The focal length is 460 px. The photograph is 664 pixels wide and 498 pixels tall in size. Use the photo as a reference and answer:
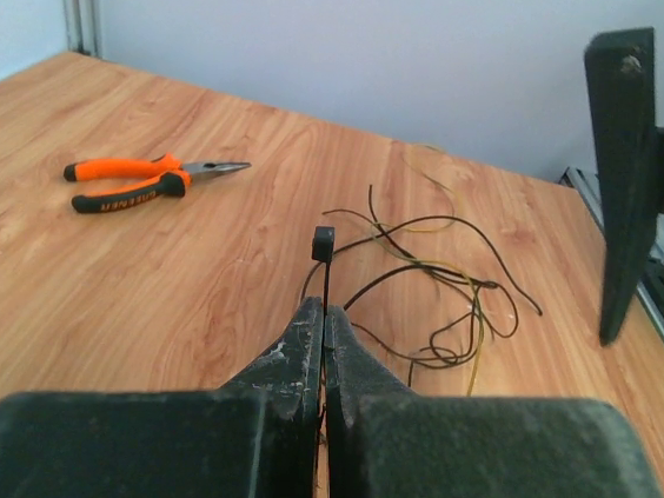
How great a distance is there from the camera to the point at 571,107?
2.068 ft

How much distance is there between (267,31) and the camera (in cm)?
62.1

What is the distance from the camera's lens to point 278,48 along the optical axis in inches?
24.95

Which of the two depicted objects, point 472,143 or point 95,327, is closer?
point 95,327

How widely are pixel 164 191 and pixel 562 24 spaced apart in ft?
1.691

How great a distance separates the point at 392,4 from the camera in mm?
581

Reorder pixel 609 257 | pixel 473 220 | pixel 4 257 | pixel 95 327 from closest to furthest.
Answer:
1. pixel 609 257
2. pixel 95 327
3. pixel 4 257
4. pixel 473 220

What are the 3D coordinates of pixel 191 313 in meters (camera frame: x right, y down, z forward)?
(-0.096, 0.044, 0.313)

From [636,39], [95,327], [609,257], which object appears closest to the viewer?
[636,39]

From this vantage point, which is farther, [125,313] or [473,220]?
[473,220]

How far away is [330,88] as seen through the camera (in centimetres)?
65.9

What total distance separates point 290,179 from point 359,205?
77 millimetres

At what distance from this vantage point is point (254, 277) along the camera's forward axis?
35.5cm

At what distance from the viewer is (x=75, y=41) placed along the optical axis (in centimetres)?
64.1

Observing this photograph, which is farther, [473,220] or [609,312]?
[473,220]

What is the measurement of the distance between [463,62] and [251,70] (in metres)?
0.293

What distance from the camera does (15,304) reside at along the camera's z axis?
0.937 ft

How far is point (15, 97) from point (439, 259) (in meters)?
0.471

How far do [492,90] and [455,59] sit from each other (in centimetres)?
6.8

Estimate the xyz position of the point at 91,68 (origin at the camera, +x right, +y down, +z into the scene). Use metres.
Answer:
(-0.303, -0.227, 0.572)

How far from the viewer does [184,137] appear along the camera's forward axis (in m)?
0.495

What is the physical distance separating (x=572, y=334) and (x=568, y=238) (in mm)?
165

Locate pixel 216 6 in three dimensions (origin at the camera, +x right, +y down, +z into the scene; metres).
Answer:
(-0.155, -0.324, 0.611)
